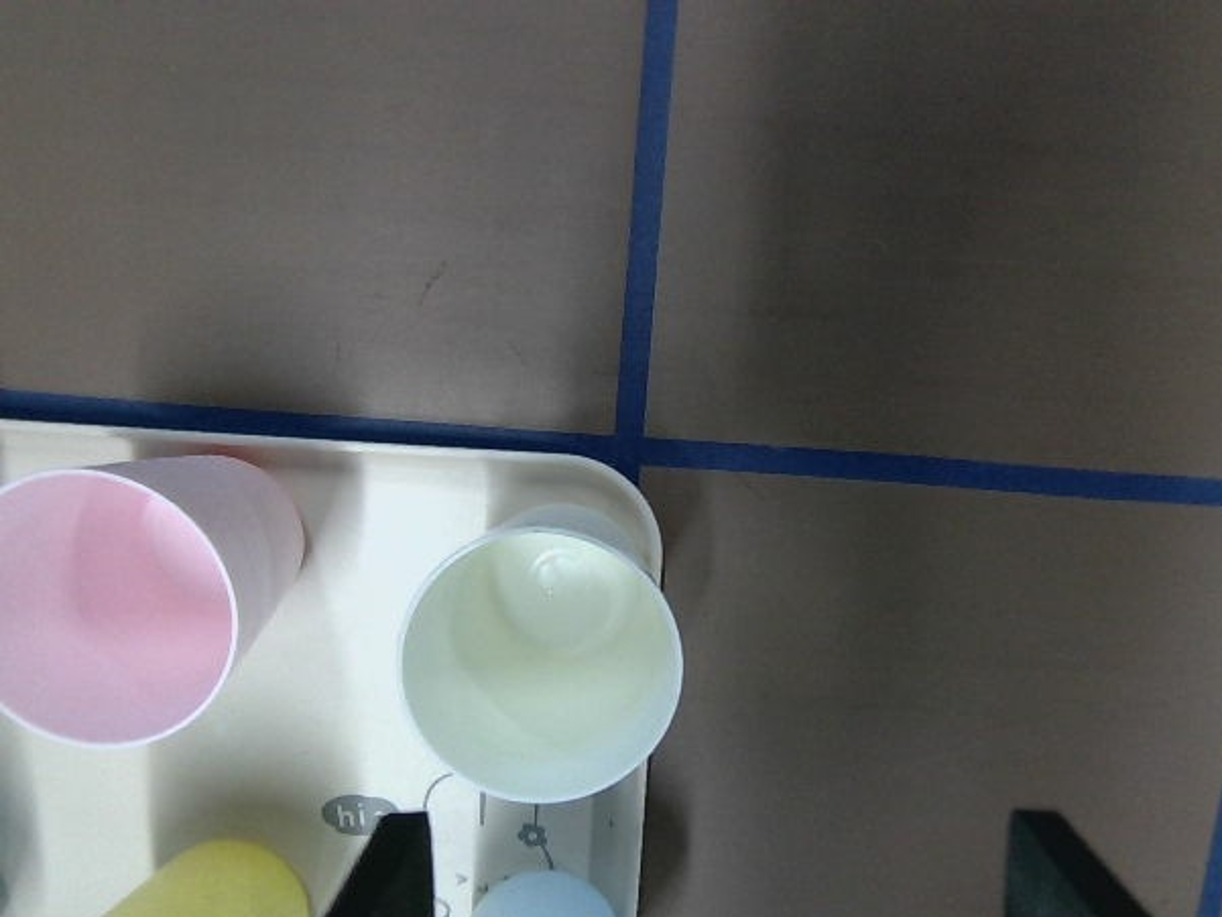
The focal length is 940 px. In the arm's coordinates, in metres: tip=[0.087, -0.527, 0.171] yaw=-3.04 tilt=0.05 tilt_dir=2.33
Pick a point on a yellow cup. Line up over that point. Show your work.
Yellow cup: at (224, 893)
Spot straight below the gripper: (678, 577)
Error right in the picture ≈ -0.153 m
Error up in the picture ≈ -0.094 m
Picture right, in the arm's axes = (cos(yaw), sin(yaw)) = (cos(-3.04), sin(-3.04)) = (-0.995, -0.101)
Picture up, in the arm's axes = (-sin(yaw), cos(yaw)) = (0.101, -0.995)
Move = error right × picture right + error up × picture up = -0.153 × (-0.995, -0.101) + (-0.094) × (0.101, -0.995) = (0.143, 0.109) m
Target = tip + move = (0.087, -0.527) + (0.143, 0.109) = (0.230, -0.418) m
Length of the move = √(0.143² + 0.109²) = 0.180 m
Lined up before moving (within 0.02 m)? 0.180 ≥ 0.02, so no
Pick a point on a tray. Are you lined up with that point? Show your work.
Tray: at (306, 751)
Spot straight below the gripper: (678, 577)
Error right in the picture ≈ -0.137 m
Error up in the picture ≈ -0.061 m
Picture right, in the arm's axes = (cos(yaw), sin(yaw)) = (cos(-3.04), sin(-3.04)) = (-0.995, -0.101)
Picture up, in the arm's axes = (-sin(yaw), cos(yaw)) = (0.101, -0.995)
Move = error right × picture right + error up × picture up = -0.137 × (-0.995, -0.101) + (-0.061) × (0.101, -0.995) = (0.130, 0.075) m
Target = tip + move = (0.087, -0.527) + (0.130, 0.075) = (0.217, -0.452) m
Length of the move = √(0.130² + 0.075²) = 0.150 m
Lined up (within 0.02 m)? 0.150 ≥ 0.02, so no
